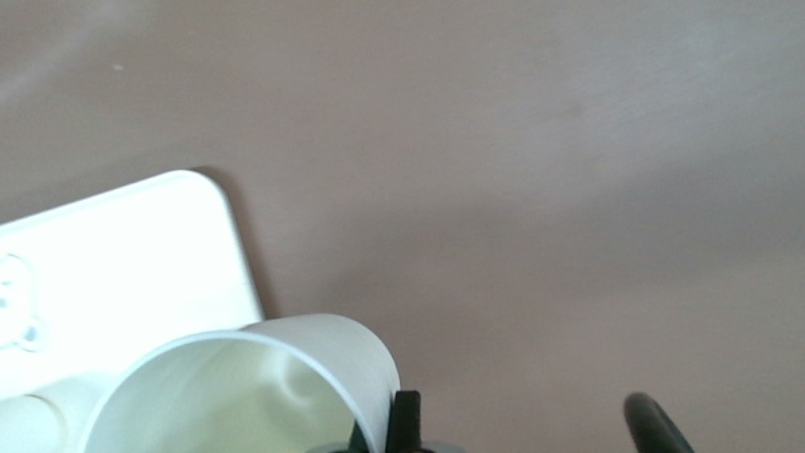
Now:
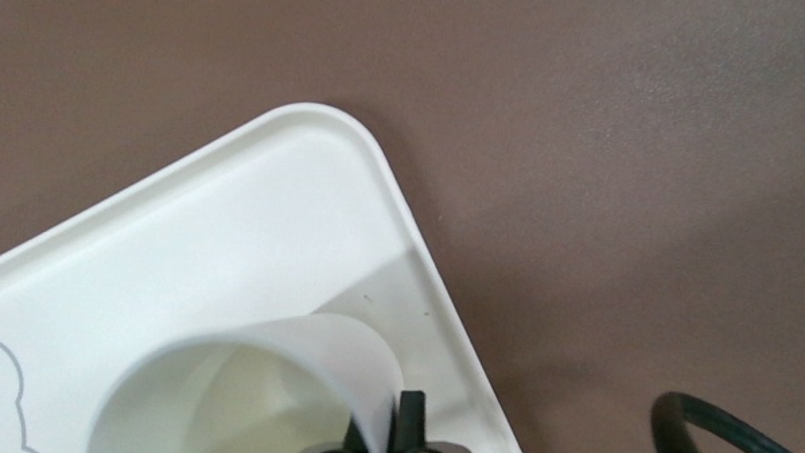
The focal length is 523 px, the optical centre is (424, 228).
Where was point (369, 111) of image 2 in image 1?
[221, 173]
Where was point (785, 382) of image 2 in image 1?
[400, 345]
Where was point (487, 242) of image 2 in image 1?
[271, 251]
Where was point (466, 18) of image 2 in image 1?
[275, 133]
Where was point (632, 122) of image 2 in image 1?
[348, 204]
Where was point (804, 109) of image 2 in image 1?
[430, 215]
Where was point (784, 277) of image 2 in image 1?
[407, 295]
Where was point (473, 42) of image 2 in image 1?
[276, 147]
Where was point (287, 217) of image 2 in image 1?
[173, 221]
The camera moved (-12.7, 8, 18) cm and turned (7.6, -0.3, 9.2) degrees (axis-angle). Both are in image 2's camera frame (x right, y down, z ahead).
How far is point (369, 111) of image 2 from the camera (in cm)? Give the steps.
Match in image 1: (221, 173)
Lens distortion: small
Corrected for the turn = (221, 173) rotated by (-7.6, 0.3, -9.2) degrees = (224, 275)
Parallax in y = 275 - 111 = 164 px
Pixels from centre = 275 - 228 = 47 px
Depth = (focal length * move down - pixels from centre * move ahead) / parallax = (523 * 8 - 47 * 18) / 164 = (4184 - 846) / 164 = 3338 / 164 = 20.4 cm
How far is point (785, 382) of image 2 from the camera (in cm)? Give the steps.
Match in image 1: (400, 345)
Lens distortion: small
Corrected for the turn = (400, 345) rotated by (-7.6, 0.3, -9.2) degrees = (427, 422)
Parallax in x = 427 - 785 = -358 px
Pixels from centre = 427 - 424 = 3 px
Depth = (focal length * move right - pixels from centre * move ahead) / parallax = (523 * (-12.7) - 3 * 18) / (-358) = (-6642.1 - 54) / (-358) = -6696.1 / (-358) = 18.7 cm
